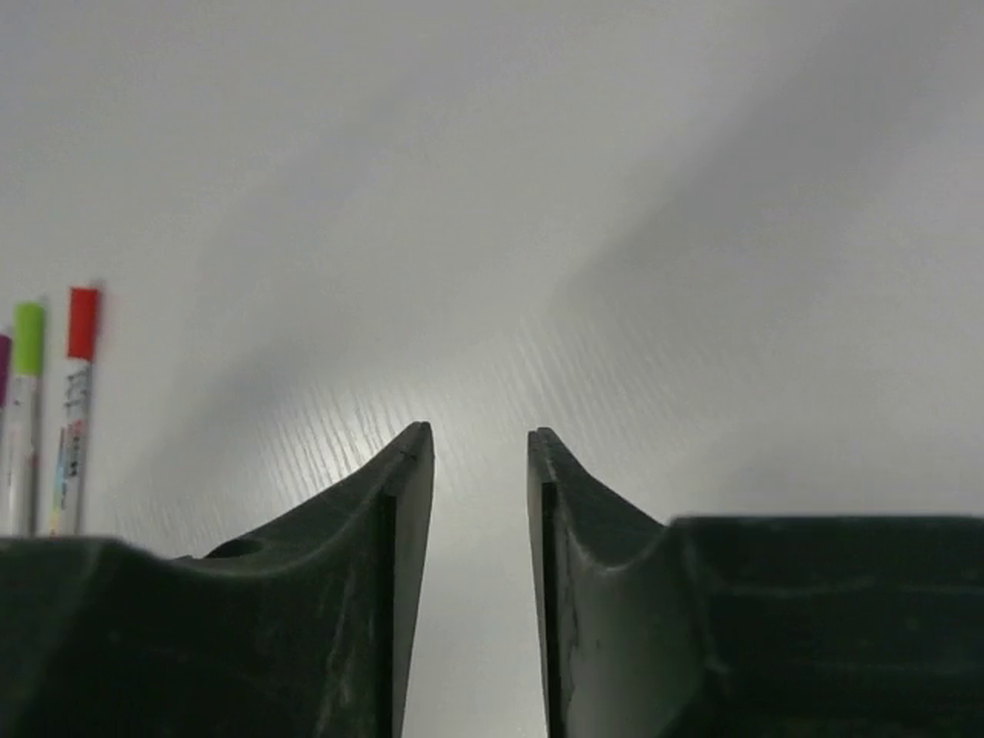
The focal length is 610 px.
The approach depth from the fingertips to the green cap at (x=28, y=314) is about 15.5 cm.
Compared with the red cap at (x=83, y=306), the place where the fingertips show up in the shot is lower.
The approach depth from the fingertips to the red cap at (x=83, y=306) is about 14.7 cm.
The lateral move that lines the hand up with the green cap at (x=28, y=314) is 26.8 cm to the left.
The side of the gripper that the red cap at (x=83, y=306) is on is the left.
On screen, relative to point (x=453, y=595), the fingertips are higher.
